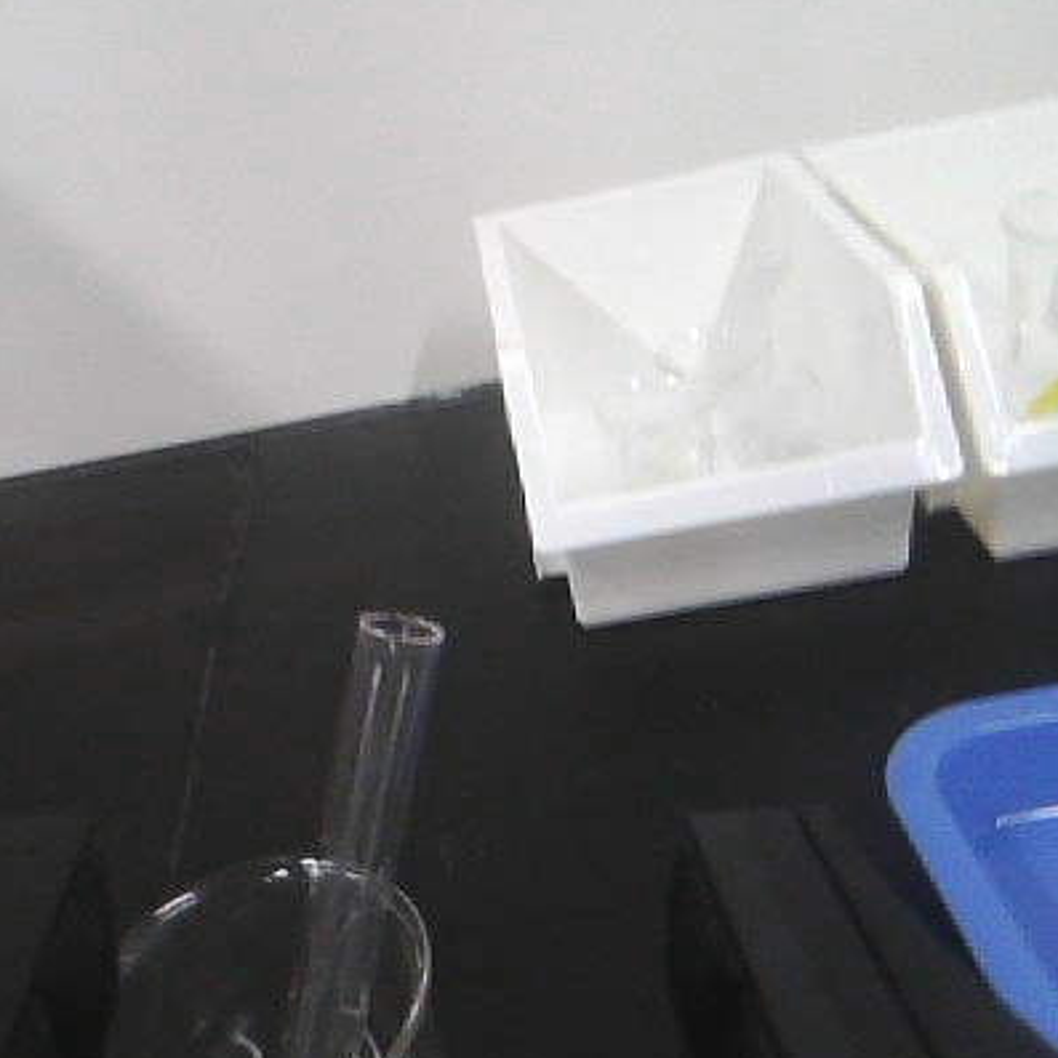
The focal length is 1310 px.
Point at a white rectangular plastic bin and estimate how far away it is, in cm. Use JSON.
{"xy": [606, 278], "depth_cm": 66.2}
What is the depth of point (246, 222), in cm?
71.1
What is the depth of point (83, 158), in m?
0.695
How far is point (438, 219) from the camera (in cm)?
70.9
